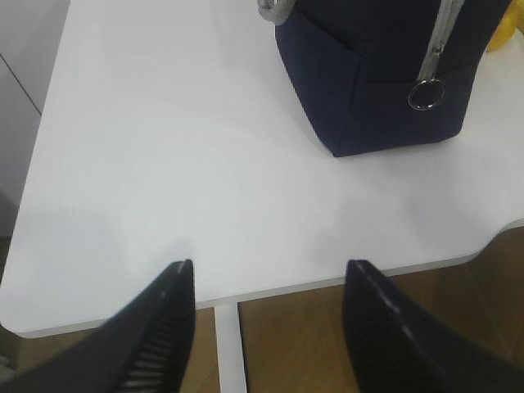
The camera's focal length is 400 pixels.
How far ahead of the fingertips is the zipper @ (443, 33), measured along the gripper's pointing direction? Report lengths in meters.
0.269 meters from the fingertips.

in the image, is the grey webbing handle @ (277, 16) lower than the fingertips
No.

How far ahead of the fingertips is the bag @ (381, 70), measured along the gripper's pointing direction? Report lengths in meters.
0.280 meters from the fingertips.

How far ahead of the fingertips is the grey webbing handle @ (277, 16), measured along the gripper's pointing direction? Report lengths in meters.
0.357 meters from the fingertips.

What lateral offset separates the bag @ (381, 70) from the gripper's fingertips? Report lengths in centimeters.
From here, 10.4 centimeters to the right.

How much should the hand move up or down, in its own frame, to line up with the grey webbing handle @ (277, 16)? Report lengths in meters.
You'd move 0.083 meters up.

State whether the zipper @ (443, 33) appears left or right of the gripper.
For the zipper @ (443, 33), it's right.

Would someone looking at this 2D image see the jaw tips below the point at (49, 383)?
No.

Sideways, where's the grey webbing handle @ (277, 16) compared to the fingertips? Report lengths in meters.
Roughly 0.011 meters to the right.

